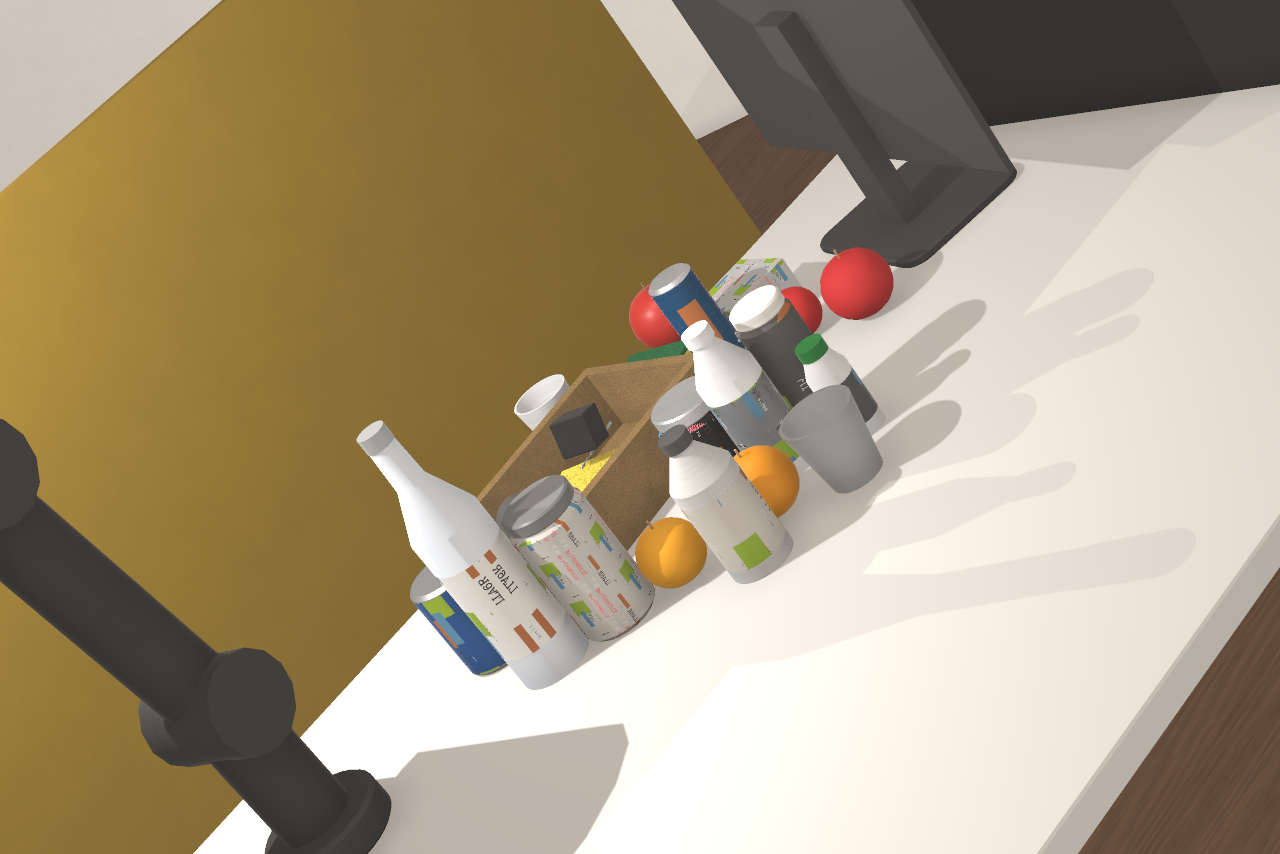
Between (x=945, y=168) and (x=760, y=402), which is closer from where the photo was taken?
(x=760, y=402)

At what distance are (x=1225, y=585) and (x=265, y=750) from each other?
87.7 cm

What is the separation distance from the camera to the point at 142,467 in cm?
258.6

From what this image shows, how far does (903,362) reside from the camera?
2.236 meters

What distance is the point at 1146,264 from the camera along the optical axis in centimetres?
210.3

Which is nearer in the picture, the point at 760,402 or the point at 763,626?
the point at 763,626

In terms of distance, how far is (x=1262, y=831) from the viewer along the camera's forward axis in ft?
7.963

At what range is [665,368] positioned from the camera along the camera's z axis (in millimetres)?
2385

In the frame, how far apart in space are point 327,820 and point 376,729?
199 mm

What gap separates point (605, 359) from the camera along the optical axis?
2.948 meters

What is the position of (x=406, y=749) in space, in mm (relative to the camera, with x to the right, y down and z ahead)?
(-229, 317, 2211)

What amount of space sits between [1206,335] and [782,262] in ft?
2.047

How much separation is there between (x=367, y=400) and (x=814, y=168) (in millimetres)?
2150

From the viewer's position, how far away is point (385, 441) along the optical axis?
2047 mm

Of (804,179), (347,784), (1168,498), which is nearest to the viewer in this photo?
(1168,498)

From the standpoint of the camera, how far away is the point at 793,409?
83.18 inches

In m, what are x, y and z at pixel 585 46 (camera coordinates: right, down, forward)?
(-0.071, -0.495, 2.926)
